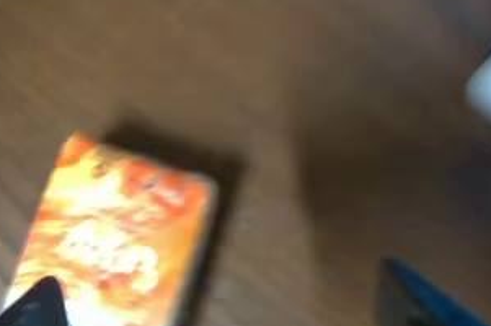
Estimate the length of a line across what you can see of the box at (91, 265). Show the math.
Physical size ≈ 5.5 cm
Edges: (25, 243), (188, 298)
Size in pixels = √((188 - 25)² + (298 - 243)²) = 172 px
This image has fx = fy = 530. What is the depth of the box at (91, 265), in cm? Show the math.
Distance from the camera = focal length × physical size / size in pixels = 530 × 5.5 / 172 = 16.9 cm
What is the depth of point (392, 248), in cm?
18.4
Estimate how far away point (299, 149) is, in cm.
19.5
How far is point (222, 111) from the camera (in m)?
0.202
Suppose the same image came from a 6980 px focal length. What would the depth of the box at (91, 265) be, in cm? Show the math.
Distance from the camera = focal length × physical size / size in pixels = 6980 × 5.5 / 172 = 223.2 cm
